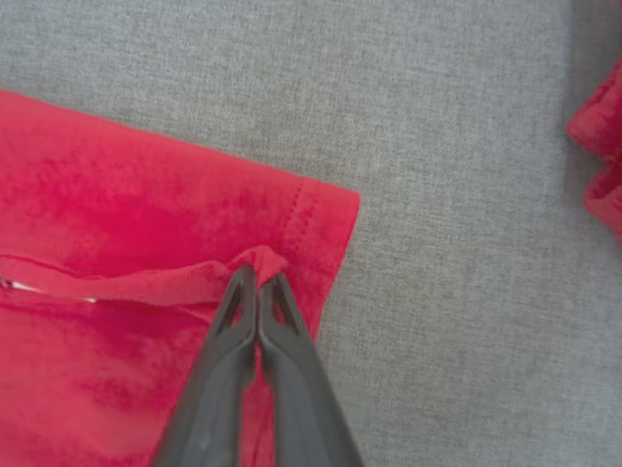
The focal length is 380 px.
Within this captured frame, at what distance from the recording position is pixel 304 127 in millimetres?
123

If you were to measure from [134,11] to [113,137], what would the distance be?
5.2 cm

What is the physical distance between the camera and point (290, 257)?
0.104m

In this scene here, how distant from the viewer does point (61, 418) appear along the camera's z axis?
0.104 meters

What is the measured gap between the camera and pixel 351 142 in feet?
0.407

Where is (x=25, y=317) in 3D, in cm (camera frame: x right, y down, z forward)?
(-8.6, 2.6, 10.4)

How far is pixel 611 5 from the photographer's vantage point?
14.0 cm

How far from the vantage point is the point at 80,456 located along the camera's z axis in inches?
4.12

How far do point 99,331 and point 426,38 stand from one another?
0.463 ft

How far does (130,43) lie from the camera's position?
4.73 inches

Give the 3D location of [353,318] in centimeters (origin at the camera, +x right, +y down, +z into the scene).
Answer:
(1.3, 2.7, 12.1)

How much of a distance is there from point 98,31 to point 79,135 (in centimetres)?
4.4

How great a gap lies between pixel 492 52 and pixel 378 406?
0.123 metres

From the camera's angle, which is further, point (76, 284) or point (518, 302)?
point (518, 302)

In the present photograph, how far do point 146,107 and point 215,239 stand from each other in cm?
5.2

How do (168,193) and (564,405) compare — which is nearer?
(168,193)

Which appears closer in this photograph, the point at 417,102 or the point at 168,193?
the point at 168,193

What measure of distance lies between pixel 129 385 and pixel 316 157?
0.297ft

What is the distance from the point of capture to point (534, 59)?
5.25 inches

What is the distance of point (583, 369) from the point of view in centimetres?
12.7

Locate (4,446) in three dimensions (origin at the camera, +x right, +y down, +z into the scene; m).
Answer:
(-0.094, 0.066, 0.102)
